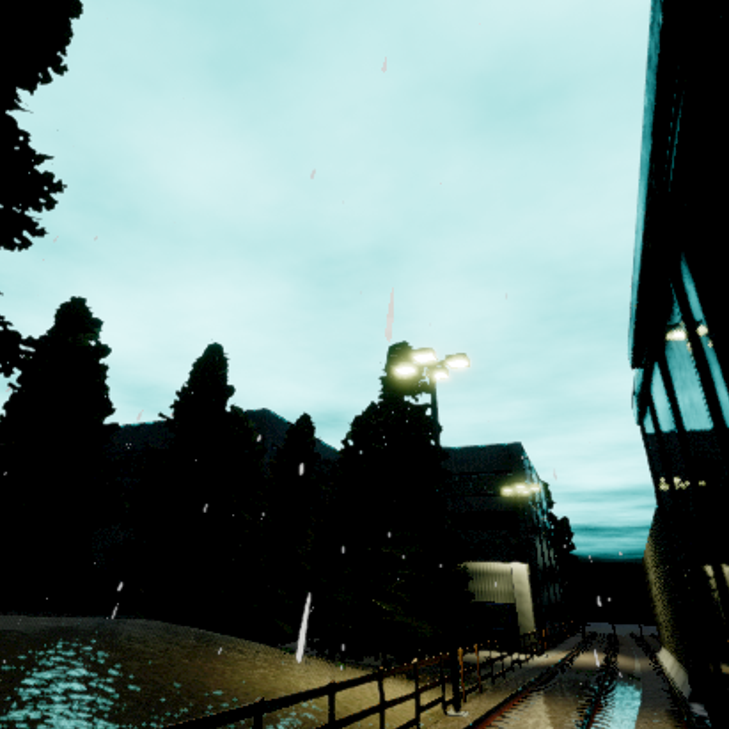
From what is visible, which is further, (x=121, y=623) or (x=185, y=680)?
(x=121, y=623)

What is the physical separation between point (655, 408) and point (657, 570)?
898 cm

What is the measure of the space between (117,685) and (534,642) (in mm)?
30899

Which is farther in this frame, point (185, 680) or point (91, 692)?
point (185, 680)

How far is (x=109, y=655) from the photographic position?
47.0 ft

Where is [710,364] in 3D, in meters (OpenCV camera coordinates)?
(1.92, -0.03, 3.53)

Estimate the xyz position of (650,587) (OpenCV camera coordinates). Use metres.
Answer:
(8.46, 6.65, 19.34)

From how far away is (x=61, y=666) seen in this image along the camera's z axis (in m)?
12.3

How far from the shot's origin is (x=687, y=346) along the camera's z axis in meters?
4.06

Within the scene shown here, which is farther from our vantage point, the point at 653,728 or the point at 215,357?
the point at 215,357

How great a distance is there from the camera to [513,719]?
1577cm

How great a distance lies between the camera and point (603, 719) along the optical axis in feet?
54.1

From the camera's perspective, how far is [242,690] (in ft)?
44.3

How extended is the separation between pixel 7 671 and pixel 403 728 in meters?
8.44

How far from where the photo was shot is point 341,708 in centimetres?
1377

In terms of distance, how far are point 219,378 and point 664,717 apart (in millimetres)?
22624

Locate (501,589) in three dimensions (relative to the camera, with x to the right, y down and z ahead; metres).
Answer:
(8.67, 14.79, 41.09)

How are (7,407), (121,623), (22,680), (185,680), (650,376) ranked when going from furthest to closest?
(7,407)
(121,623)
(185,680)
(22,680)
(650,376)

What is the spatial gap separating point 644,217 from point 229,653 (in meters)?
19.3

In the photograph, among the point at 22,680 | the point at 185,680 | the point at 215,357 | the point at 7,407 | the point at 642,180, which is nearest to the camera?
the point at 642,180

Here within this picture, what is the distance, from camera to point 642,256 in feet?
13.0

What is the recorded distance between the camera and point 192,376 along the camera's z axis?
3086 centimetres

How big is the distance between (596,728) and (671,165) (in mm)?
15872
